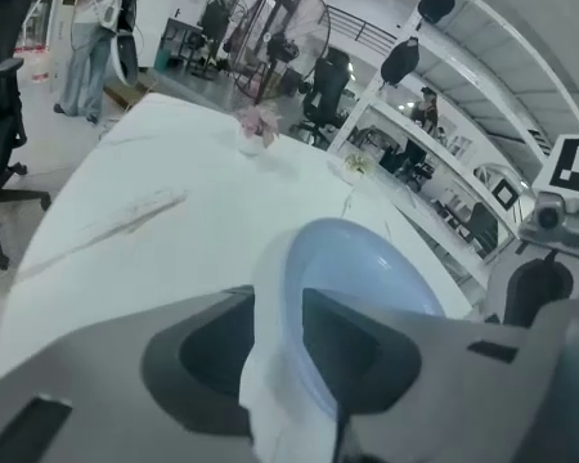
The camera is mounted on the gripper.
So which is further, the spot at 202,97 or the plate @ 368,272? It's the spot at 202,97.
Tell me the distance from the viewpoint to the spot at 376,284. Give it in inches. 10.4 in.
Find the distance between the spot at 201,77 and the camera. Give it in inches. 90.6 in from the camera.
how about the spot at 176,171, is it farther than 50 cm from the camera No.
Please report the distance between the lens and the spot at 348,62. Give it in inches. 59.1 in.
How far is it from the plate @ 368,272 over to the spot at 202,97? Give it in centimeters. 255.8 cm
